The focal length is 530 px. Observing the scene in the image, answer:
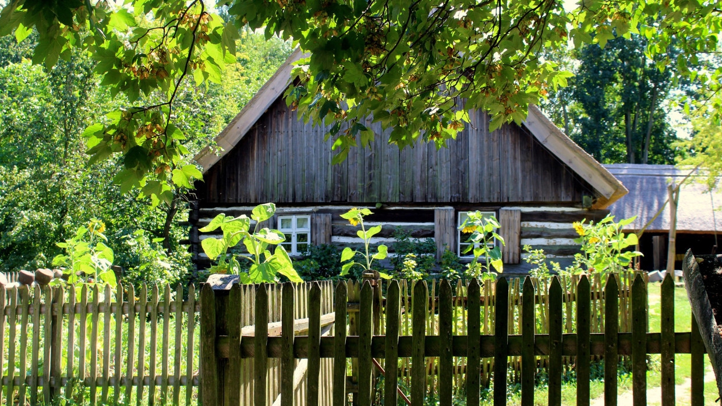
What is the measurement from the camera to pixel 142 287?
5.39 meters

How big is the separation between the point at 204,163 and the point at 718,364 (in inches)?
395

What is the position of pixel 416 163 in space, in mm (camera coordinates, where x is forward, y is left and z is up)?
(11039, -1152, 817)

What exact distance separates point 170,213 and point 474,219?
310 inches

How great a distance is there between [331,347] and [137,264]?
8.63 metres

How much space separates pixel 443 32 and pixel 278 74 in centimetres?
773

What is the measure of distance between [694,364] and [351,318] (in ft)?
9.32

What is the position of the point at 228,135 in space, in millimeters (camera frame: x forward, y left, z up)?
(10688, 2685, 1369)

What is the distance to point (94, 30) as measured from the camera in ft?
8.41

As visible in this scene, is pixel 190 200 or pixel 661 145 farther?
pixel 661 145

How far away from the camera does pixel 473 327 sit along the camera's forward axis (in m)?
2.99

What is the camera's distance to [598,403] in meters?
5.79

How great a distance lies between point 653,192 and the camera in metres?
22.7

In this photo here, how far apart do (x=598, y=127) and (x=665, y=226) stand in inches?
619

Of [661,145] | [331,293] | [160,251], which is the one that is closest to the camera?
[331,293]

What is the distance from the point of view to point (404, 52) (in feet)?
10.4

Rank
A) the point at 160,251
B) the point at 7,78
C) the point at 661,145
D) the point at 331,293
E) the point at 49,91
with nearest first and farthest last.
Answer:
the point at 331,293, the point at 160,251, the point at 49,91, the point at 7,78, the point at 661,145

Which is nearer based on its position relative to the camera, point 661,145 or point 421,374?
point 421,374

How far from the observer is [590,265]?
789cm

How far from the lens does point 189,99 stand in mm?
13500

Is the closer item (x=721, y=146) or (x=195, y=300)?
(x=195, y=300)

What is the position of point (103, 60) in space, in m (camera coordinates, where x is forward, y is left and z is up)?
(2.73, 1.33, 0.74)

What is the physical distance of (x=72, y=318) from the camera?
18.0 ft
